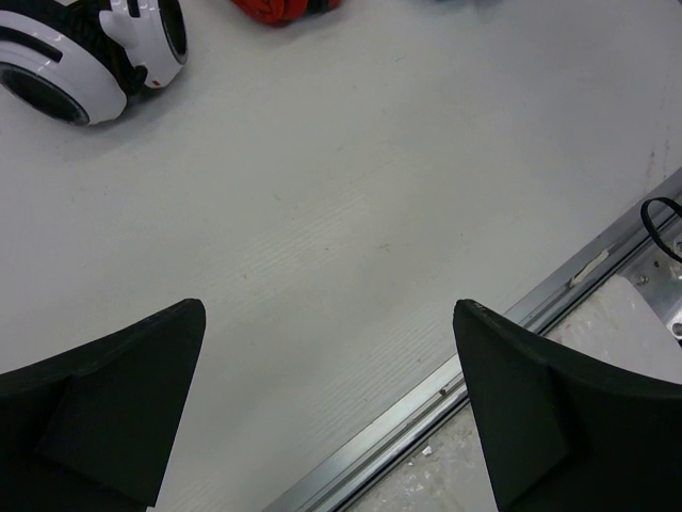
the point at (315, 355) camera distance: 352mm
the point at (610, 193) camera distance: 444mm
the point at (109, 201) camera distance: 350mm
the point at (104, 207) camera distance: 348mm
